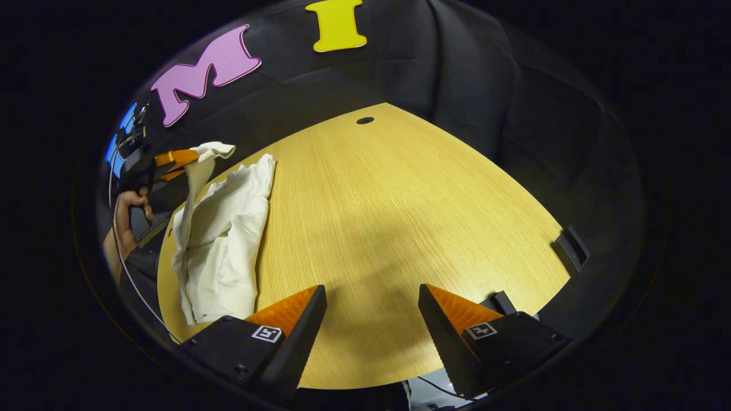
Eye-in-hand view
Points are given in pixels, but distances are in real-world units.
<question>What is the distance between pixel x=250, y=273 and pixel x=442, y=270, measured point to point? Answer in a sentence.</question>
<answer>Pixel x=442, y=270 lies at a distance from pixel x=250, y=273 of about 263 millimeters.</answer>
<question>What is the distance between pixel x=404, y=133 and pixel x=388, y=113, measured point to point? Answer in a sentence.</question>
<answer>Pixel x=388, y=113 lies at a distance from pixel x=404, y=133 of about 164 millimeters.</answer>
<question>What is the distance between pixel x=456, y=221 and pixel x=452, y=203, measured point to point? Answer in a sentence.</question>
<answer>Pixel x=452, y=203 lies at a distance from pixel x=456, y=221 of about 33 millimeters.</answer>
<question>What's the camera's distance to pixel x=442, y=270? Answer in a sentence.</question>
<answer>Pixel x=442, y=270 appears at a camera distance of 187 millimeters.</answer>
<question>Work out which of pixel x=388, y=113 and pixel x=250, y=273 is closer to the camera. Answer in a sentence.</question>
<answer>Looking at pixel x=388, y=113 and pixel x=250, y=273, the camera sits closer to pixel x=250, y=273.</answer>
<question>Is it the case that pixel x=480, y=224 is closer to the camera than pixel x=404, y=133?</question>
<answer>Yes.</answer>
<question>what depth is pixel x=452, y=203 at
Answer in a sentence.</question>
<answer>Measured from the camera, pixel x=452, y=203 is 239 millimeters away.</answer>
